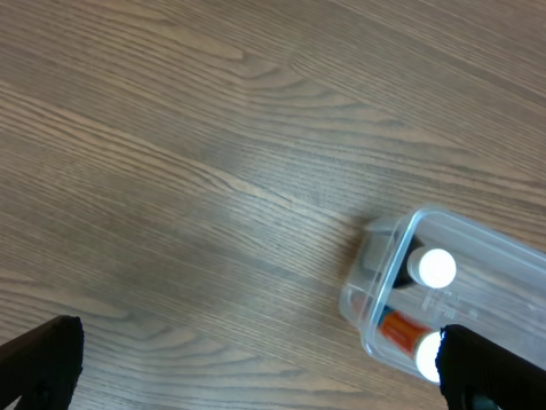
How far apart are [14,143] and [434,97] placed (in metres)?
0.430

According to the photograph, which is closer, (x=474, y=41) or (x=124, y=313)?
(x=124, y=313)

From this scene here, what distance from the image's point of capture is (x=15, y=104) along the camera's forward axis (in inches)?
13.36

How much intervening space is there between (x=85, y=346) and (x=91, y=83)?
0.253 metres

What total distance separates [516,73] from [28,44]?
517 mm

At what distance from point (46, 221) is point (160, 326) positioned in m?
0.148

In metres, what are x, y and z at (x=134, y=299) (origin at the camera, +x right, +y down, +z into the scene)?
(-0.134, 0.091, 0.354)

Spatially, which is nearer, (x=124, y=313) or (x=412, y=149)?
(x=124, y=313)

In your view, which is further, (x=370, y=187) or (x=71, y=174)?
(x=370, y=187)

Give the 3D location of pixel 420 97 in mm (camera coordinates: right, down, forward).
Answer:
(160, -116, 408)

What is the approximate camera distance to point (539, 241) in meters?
0.429

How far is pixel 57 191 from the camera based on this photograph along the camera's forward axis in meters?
0.344

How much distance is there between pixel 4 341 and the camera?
1.093ft

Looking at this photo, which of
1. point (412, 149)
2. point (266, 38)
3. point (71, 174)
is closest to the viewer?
point (71, 174)

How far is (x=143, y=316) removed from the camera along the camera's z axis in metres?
0.355

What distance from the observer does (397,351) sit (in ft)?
0.969

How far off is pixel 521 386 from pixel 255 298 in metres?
0.317

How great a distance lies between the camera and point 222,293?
368 millimetres

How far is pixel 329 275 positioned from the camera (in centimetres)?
38.7

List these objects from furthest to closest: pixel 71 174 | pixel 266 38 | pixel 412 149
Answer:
pixel 412 149 → pixel 266 38 → pixel 71 174

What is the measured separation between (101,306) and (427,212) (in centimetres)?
30.5

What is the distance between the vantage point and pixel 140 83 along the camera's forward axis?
0.359 meters

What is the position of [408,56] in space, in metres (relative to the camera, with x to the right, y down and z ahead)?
(0.146, -0.161, 0.407)
